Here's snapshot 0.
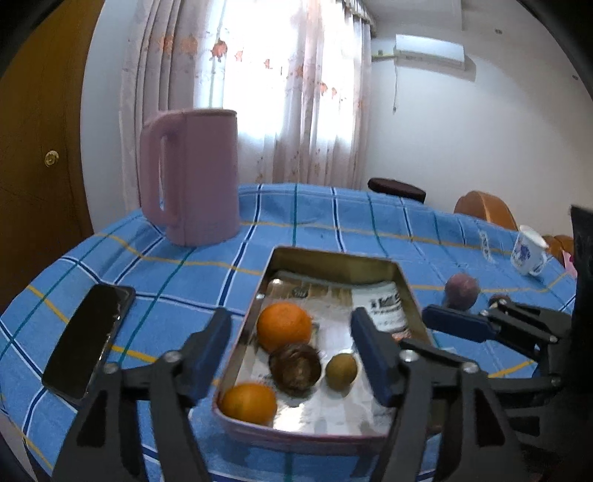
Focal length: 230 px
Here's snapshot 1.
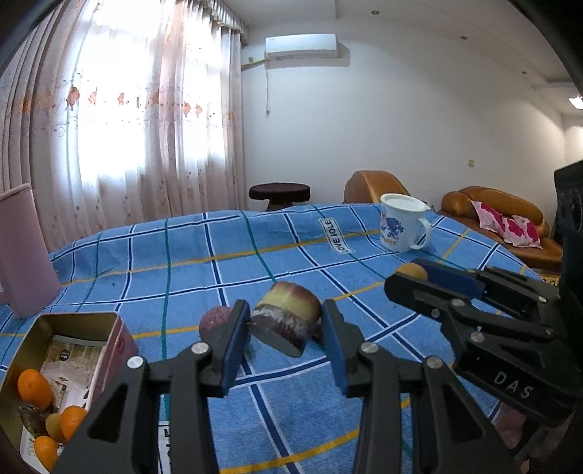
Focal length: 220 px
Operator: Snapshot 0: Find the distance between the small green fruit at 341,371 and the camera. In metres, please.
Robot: Approx. 0.147m.
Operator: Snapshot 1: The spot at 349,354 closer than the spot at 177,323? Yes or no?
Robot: Yes.
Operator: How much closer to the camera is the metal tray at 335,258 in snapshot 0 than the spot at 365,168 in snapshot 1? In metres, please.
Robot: 2.010m.
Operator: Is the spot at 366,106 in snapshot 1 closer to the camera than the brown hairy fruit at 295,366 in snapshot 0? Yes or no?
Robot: No.
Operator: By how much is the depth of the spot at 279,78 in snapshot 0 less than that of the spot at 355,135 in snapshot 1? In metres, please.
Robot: 1.077m.
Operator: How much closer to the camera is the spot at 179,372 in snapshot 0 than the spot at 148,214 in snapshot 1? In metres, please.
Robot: 1.143m.
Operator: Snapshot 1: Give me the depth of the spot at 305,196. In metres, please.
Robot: Approx. 2.076m.
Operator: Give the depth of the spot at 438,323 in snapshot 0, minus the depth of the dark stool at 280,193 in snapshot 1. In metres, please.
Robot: -1.883m.
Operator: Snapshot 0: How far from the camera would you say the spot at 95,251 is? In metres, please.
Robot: Approx. 0.246m.
